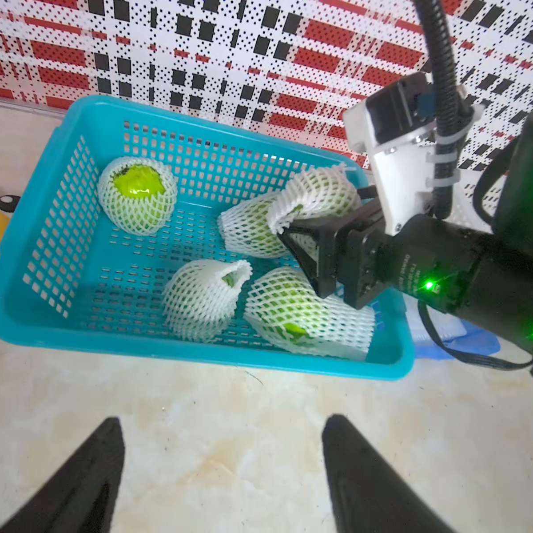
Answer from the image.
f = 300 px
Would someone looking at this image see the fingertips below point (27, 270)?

yes

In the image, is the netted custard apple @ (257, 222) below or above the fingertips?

above

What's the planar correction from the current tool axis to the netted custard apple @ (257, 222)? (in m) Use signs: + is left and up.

-0.041, -0.032

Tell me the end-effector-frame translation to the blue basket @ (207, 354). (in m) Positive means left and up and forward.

0.012, -0.069, 0.109

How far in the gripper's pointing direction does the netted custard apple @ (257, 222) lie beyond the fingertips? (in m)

0.273

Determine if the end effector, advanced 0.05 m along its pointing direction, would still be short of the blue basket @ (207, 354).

yes

